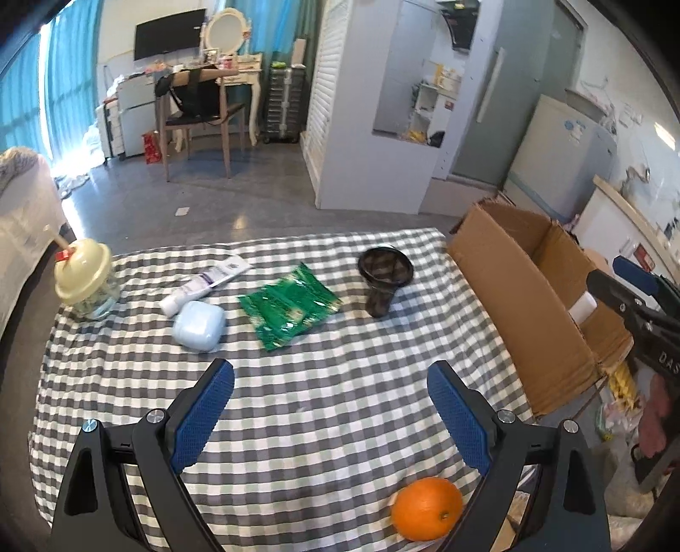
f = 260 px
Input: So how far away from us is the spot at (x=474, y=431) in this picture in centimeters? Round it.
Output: 6 cm
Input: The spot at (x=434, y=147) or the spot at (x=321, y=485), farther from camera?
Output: the spot at (x=434, y=147)
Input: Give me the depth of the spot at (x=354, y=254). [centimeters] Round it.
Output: 33 cm
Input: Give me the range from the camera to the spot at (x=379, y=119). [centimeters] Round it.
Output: 102 cm
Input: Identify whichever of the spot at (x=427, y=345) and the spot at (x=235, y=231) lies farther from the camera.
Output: the spot at (x=235, y=231)
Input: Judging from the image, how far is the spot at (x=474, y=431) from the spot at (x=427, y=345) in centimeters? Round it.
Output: 20 cm
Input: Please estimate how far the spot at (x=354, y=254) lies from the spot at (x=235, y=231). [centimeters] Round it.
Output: 98 cm
